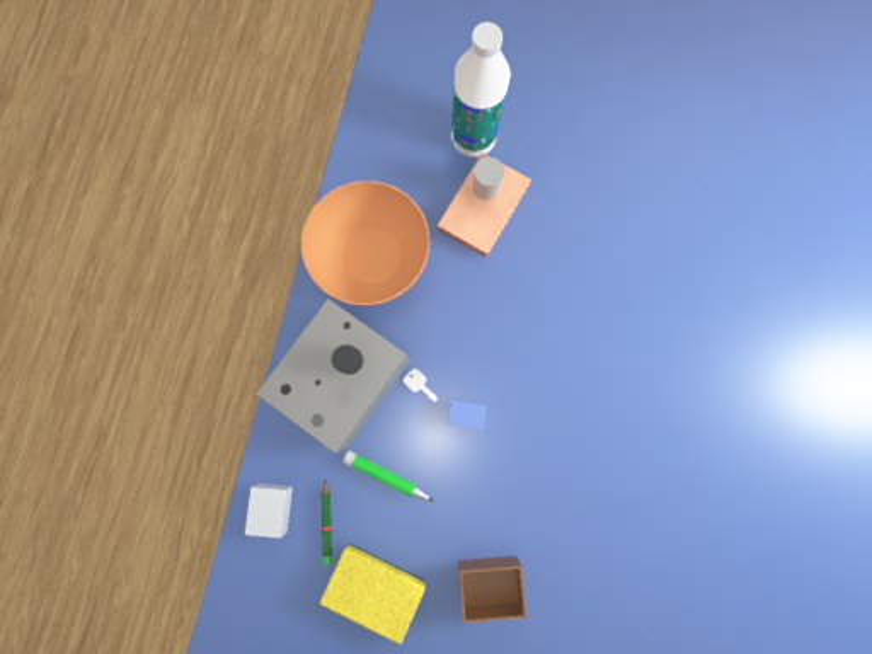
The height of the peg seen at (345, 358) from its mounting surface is 2.4 cm.
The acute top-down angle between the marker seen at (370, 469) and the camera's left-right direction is 26°.
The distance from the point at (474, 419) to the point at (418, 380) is 8.6 cm.
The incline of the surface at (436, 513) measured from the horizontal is 0°.
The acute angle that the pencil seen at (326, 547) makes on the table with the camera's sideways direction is 87°.
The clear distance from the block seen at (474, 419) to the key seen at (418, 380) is 1.7 cm.
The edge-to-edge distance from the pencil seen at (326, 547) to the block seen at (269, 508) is 3.8 cm.
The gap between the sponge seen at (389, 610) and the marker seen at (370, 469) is 8.2 cm.
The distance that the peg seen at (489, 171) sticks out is 4.4 cm.
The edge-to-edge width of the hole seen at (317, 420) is 1.4 cm.
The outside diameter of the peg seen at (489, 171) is 3.7 cm.
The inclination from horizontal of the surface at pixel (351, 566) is 1°.
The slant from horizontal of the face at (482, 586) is 0°.
